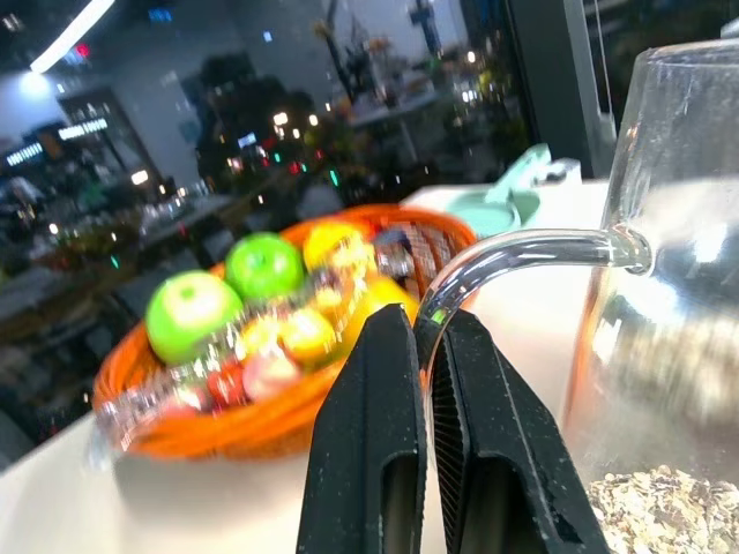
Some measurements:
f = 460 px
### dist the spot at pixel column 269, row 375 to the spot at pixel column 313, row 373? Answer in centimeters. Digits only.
2.3

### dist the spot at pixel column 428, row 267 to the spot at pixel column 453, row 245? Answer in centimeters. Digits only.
3.0

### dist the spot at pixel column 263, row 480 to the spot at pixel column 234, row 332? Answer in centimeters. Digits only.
8.8

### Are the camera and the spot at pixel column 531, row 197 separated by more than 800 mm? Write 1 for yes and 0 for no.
0

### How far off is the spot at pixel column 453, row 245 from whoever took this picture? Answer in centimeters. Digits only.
31.6

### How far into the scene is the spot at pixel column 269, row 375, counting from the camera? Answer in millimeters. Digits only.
229

